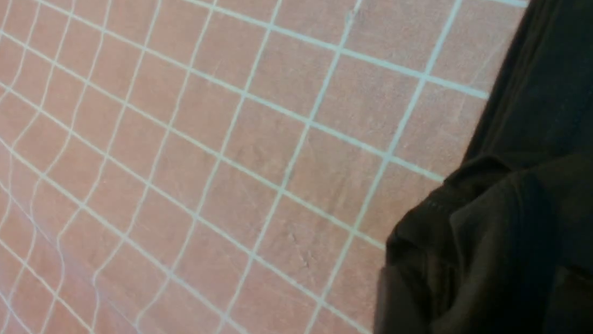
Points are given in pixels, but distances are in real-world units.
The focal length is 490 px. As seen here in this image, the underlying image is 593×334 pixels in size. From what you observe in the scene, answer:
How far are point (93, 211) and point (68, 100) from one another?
9.3cm

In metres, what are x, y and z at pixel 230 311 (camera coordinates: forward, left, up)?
(0.268, 0.036, -0.080)

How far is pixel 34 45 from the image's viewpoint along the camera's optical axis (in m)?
0.408

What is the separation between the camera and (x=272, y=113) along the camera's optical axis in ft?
0.881

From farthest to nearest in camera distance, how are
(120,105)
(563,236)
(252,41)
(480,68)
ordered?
(120,105)
(252,41)
(480,68)
(563,236)

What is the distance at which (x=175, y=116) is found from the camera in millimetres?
310

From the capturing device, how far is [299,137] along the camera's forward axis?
0.844 ft

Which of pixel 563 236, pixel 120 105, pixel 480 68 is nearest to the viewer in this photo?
pixel 563 236

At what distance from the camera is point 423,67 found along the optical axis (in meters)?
0.225

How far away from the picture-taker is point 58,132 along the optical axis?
377mm

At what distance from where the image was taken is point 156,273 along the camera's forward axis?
302 millimetres

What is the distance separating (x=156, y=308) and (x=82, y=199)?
0.107m

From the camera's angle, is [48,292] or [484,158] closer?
[484,158]

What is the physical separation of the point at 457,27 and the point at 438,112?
0.039 m

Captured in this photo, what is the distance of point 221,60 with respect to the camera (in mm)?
293

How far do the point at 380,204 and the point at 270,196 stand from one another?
64mm

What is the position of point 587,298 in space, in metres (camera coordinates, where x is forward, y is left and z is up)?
(0.160, -0.096, -0.043)

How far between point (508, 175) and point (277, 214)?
0.121 meters

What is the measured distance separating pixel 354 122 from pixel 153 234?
151 mm

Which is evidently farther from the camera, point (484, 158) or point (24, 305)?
point (24, 305)

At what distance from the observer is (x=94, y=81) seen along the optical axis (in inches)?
14.10

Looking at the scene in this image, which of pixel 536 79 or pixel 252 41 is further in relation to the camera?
pixel 252 41

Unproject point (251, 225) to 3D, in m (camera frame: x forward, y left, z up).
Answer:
(0.267, 0.025, -0.032)
